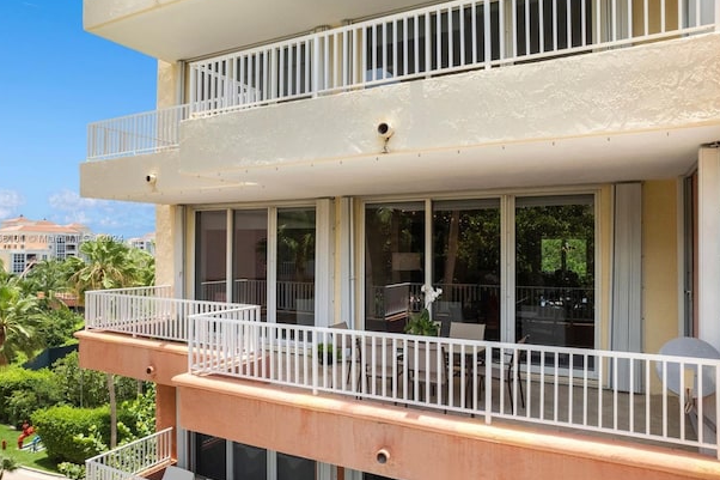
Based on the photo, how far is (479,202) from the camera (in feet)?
26.9

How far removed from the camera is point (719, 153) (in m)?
4.85

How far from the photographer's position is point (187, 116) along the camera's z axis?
1022 cm

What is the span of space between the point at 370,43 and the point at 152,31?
485 cm

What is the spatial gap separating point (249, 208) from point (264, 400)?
5.16 meters

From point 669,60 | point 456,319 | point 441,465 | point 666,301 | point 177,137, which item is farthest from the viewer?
point 177,137

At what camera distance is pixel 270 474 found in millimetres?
9800

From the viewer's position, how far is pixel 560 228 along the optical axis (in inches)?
303

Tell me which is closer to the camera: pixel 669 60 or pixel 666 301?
pixel 669 60

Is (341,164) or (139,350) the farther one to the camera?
(139,350)

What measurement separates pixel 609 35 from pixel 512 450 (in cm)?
589

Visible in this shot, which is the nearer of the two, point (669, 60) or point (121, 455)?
point (669, 60)

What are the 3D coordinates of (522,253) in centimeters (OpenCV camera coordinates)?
(263, 21, 787)

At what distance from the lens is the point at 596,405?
21.9ft

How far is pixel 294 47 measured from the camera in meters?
9.91

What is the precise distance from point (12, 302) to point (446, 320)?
16.3 m

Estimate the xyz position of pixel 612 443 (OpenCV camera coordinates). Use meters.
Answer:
(2.53, 2.03, 4.85)

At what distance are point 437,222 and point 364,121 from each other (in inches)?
132

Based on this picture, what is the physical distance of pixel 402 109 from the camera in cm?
544

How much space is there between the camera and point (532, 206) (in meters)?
7.81

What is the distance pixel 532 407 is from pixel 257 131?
520 centimetres

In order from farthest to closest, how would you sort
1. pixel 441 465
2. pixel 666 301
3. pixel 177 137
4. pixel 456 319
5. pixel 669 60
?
pixel 177 137 → pixel 456 319 → pixel 666 301 → pixel 441 465 → pixel 669 60

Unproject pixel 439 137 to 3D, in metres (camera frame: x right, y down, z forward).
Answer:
(0.86, -1.11, 5.22)
